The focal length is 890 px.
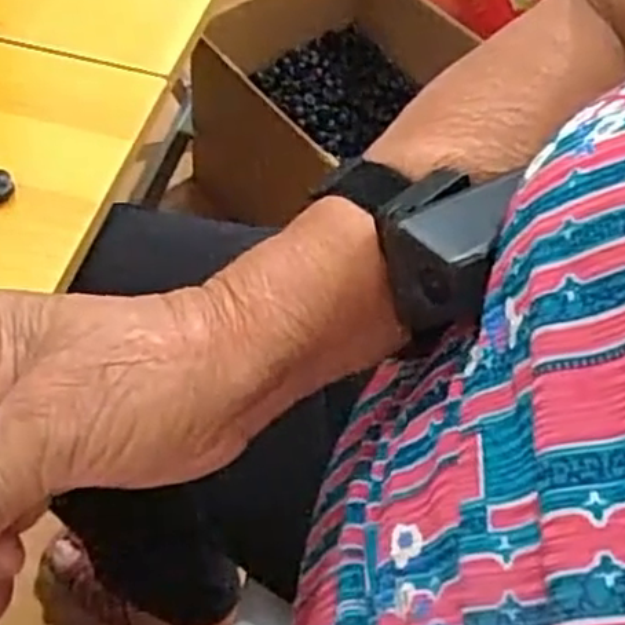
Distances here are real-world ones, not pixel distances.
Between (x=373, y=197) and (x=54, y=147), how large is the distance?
0.250 meters

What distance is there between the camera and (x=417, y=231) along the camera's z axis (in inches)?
10.26

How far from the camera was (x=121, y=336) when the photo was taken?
0.848 feet

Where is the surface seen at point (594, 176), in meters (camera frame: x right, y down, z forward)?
(0.071, -0.034, 0.221)

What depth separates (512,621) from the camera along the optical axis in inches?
8.60

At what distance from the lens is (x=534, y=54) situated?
0.319m

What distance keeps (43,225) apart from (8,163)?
45 mm

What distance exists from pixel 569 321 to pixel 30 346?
146 millimetres

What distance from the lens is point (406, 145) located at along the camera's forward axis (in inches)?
12.07

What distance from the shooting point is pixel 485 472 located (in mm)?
237

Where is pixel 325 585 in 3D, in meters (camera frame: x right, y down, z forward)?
(0.004, 0.092, 0.322)

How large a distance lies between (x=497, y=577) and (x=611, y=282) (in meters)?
0.076

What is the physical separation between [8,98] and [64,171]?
6.9cm

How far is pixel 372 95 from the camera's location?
1.061 m

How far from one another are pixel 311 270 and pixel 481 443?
0.248ft

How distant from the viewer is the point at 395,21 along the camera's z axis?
1078mm

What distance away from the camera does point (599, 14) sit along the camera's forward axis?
0.315 m

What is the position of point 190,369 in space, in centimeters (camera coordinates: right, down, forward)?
(-3.5, 1.6, 26.2)
